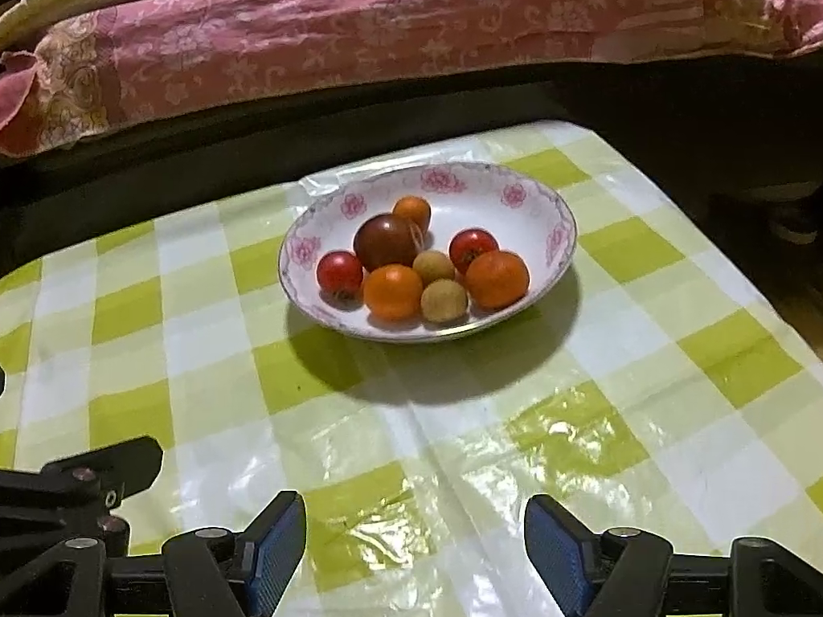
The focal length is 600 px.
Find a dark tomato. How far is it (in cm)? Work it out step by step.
Position in the image: (340, 275)
Edges: (339, 250), (339, 303)
Apparent span = 303 - 250 = 53 px
Real span ≈ 3.2 cm
Distance from the camera = focal length × real span / apparent span = 600 × 3.2 / 53 = 36.2 cm
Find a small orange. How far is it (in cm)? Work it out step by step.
Position in the image: (496, 279)
Edges: (469, 294), (524, 264)
Apparent span = √((524 - 469)² + (294 - 264)²) = 63 px
Real span ≈ 3.4 cm
Distance from the camera = focal length × real span / apparent span = 600 × 3.4 / 63 = 32.4 cm
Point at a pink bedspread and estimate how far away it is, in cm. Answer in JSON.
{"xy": [362, 18], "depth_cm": 41.6}
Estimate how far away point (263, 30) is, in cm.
41.0
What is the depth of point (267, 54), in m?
0.416
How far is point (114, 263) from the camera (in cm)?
42.3
